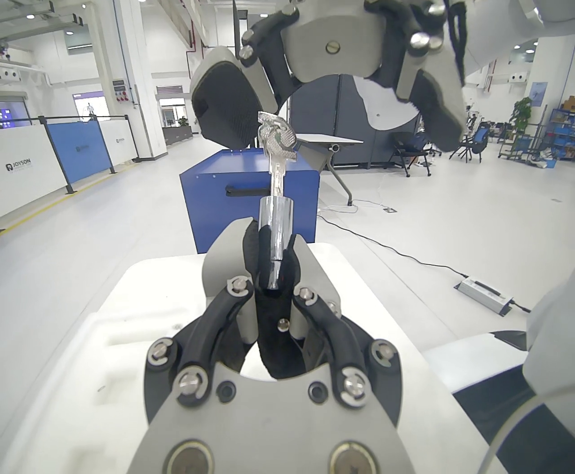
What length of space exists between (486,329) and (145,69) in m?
7.01

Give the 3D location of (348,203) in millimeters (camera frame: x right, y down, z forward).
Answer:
(912, -464, 2666)

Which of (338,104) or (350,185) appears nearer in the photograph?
(350,185)

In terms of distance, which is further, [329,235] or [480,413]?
[329,235]

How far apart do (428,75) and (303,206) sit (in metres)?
0.57

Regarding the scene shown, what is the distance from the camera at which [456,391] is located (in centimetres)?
49.8

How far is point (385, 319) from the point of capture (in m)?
0.41

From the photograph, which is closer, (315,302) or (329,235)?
(315,302)

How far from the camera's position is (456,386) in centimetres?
50.6

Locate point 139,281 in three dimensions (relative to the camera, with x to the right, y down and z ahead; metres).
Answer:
(-0.341, 0.101, 0.531)

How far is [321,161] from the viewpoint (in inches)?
93.19

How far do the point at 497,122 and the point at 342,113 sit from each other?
14.913 feet

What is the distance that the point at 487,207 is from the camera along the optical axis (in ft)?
8.31

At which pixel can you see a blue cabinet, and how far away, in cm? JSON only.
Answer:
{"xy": [207, 193], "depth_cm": 63.4}

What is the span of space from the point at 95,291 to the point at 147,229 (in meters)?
0.91

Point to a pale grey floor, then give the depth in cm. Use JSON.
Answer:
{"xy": [112, 217], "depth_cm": 244.5}

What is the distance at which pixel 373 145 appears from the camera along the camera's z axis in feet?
13.18

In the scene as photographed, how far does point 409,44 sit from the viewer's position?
0.09 meters

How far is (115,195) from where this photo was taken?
10.373ft
